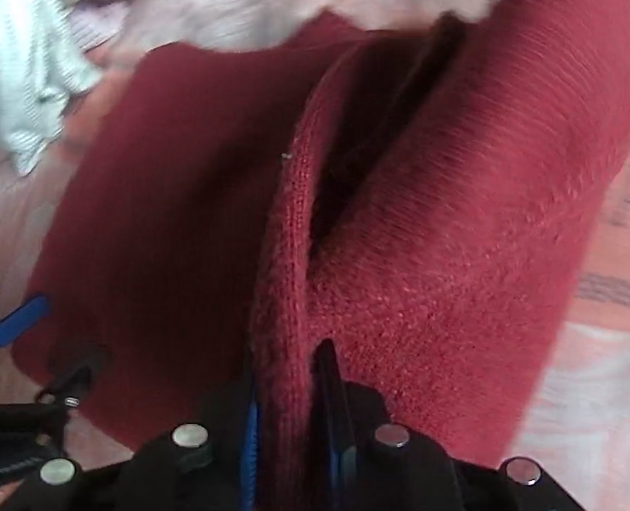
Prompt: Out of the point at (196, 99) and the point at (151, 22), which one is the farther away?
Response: The point at (151, 22).

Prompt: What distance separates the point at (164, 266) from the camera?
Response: 25.4 cm.

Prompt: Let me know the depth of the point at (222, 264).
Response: 23.9 cm.

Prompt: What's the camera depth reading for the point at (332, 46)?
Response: 26.9 cm.

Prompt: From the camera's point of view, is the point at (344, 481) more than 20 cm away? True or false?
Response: False.

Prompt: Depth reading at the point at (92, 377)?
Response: 20.4 cm.

